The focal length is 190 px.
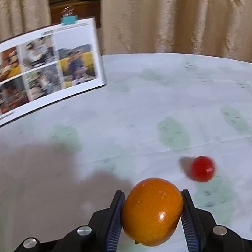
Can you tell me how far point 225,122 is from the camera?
0.28 m

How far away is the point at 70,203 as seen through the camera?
180 millimetres

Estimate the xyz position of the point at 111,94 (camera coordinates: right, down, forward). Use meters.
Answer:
(-0.027, -0.060, 0.345)

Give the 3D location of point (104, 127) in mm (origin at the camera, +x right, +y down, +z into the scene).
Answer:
(-32, 2, 271)

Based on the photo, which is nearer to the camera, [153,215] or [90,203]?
[153,215]

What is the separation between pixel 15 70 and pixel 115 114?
196mm

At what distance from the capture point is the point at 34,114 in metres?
0.31

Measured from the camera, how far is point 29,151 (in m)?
0.24

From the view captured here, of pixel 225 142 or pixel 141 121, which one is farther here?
pixel 141 121

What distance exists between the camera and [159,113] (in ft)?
0.96

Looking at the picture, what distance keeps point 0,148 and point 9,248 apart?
6.35 inches

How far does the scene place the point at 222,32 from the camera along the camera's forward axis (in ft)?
2.01

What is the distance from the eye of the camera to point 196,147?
0.771 feet

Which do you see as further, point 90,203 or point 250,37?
point 250,37

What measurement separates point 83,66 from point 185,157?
0.24 meters

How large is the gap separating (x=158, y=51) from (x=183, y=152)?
47.9 cm

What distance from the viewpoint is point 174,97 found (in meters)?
0.33
